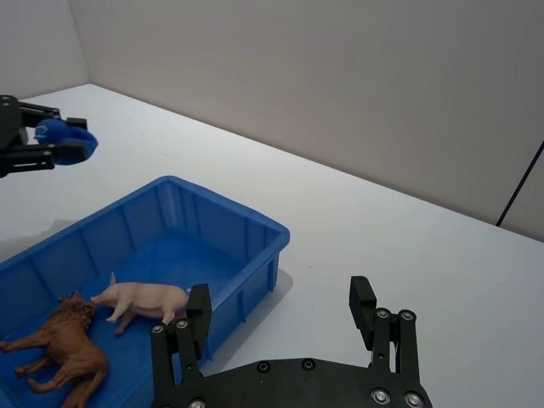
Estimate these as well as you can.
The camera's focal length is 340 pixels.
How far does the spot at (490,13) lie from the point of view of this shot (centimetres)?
36.1
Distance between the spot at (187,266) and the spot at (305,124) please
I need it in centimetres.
31.7
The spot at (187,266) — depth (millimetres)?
374
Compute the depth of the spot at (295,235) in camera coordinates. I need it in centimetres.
42.6
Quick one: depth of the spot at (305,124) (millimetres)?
563
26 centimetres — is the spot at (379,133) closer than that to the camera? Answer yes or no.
No.
